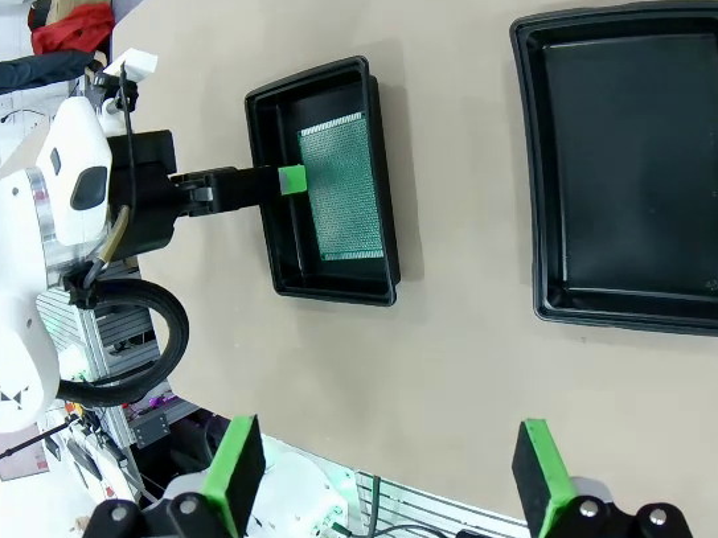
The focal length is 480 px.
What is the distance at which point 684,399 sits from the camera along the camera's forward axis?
10.27 inches

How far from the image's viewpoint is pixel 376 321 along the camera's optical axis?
41.4 centimetres

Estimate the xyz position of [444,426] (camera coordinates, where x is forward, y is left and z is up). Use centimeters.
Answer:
(39.5, -7.5, -13.8)

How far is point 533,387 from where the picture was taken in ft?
1.10

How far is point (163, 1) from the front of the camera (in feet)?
1.65

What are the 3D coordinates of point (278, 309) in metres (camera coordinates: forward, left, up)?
(0.494, 0.085, -0.043)

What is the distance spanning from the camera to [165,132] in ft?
1.06

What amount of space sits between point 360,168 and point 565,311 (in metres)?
0.20

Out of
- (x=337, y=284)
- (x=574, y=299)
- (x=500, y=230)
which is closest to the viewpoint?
(x=574, y=299)

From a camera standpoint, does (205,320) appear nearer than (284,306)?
No

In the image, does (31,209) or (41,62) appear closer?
(31,209)

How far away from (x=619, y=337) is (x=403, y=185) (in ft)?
0.64

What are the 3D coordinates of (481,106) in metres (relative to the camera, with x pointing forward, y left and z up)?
(0.308, -0.084, 0.113)

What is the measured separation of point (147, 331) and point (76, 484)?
1276 millimetres

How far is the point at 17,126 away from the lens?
239.8cm

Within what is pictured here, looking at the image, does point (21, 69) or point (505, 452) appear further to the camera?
point (21, 69)

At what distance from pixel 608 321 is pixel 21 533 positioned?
3.25 m

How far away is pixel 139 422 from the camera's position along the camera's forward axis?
1.60 metres

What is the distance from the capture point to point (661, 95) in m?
0.23

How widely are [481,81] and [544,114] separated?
0.187 feet

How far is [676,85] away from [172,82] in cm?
52.5

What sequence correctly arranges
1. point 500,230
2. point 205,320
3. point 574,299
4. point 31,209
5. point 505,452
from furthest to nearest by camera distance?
1. point 205,320
2. point 505,452
3. point 500,230
4. point 574,299
5. point 31,209

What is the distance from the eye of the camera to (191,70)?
0.49 metres
